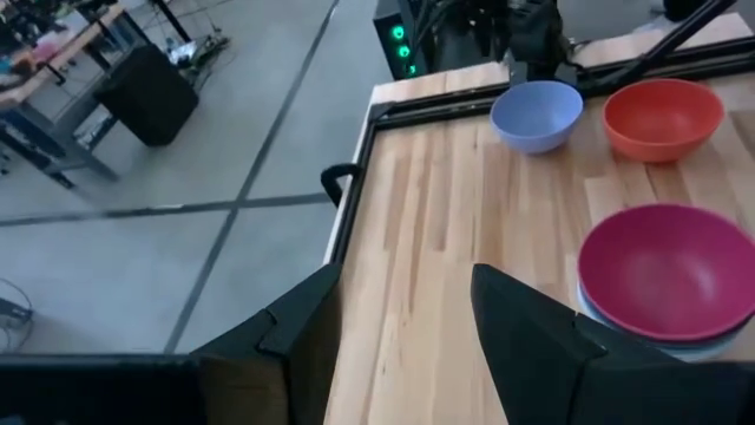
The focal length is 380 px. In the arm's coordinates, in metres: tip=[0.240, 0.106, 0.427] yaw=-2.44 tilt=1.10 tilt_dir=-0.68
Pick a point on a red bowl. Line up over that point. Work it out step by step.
Red bowl: pixel (667, 257)
Going straight down, the gripper lands: below the image
Gap right in the image ≈ 0.204 m
Gap up in the image ≈ 0.186 m
Image right, in the arm's axes = (cos(yaw), sin(yaw)) = (cos(-2.44), sin(-2.44)) = (-0.764, -0.645)
Image up, in the arm's axes = (-sin(yaw), cos(yaw)) = (0.645, -0.764)
Move = gap right · image right + gap up · image up = 0.204 · (-0.764, -0.645) + 0.186 · (0.645, -0.764) = (-0.036, -0.274) m
Target = tip + move = (0.240, 0.106) + (-0.036, -0.274) = (0.204, -0.168) m
Length of the move = √((-0.036)² + (-0.274)²) = 0.276 m
Lined up to begin with (within 0.02 m)? 0.276 ≥ 0.02, so no
